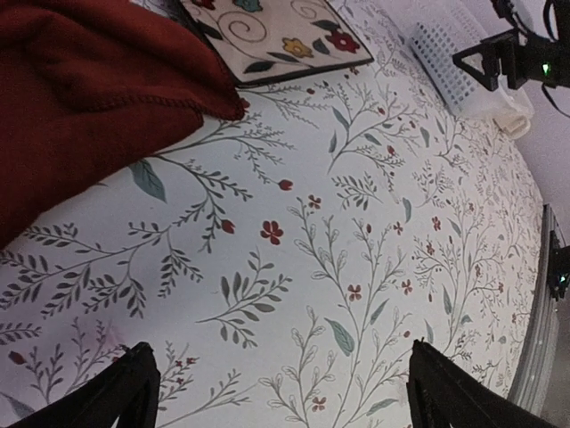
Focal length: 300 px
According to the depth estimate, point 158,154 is 186 mm from the camera.
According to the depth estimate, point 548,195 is 603 mm from the camera.
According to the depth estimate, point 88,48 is 164 mm from the camera.
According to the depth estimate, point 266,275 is 193 mm from the camera.
